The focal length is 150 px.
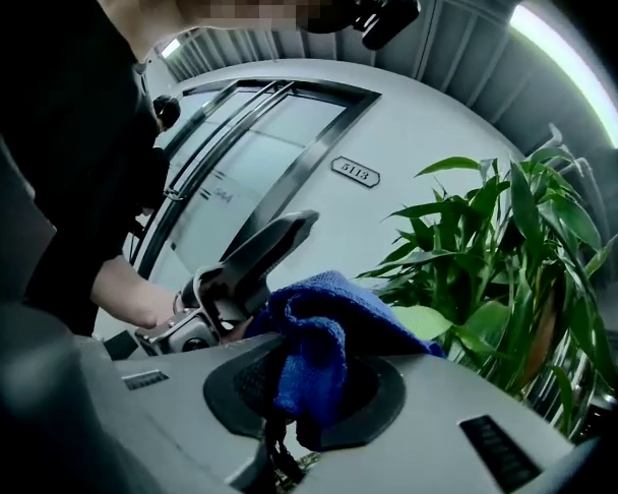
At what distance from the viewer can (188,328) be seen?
8.3 centimetres

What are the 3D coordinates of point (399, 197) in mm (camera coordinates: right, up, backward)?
(443, 243, -670)

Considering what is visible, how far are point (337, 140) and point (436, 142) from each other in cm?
65.5

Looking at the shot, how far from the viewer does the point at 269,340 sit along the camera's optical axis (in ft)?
0.27

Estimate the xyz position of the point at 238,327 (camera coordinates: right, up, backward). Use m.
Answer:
(-0.063, -0.072, -0.121)

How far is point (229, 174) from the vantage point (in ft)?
3.24

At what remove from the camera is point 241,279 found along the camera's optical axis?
108 mm

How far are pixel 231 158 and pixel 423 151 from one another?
132.4 centimetres

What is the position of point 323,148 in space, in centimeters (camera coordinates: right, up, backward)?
(8.3, 56.2, -79.6)

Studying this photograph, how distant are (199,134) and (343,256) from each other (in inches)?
73.66

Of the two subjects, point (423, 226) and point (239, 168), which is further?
point (239, 168)

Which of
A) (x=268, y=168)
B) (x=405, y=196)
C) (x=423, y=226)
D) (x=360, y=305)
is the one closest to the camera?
(x=360, y=305)

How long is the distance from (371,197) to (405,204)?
16.8 centimetres

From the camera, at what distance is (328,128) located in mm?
861

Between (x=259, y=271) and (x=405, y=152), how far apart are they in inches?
40.10

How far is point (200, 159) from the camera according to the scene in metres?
1.06

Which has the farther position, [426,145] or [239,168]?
[239,168]

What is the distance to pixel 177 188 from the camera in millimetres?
1036

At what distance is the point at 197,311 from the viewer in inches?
3.89

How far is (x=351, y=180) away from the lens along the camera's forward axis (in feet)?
2.41

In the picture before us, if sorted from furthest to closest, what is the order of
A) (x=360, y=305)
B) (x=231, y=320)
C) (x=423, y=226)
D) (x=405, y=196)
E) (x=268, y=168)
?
1. (x=268, y=168)
2. (x=405, y=196)
3. (x=423, y=226)
4. (x=231, y=320)
5. (x=360, y=305)

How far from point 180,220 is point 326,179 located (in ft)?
3.75

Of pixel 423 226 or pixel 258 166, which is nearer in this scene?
pixel 423 226
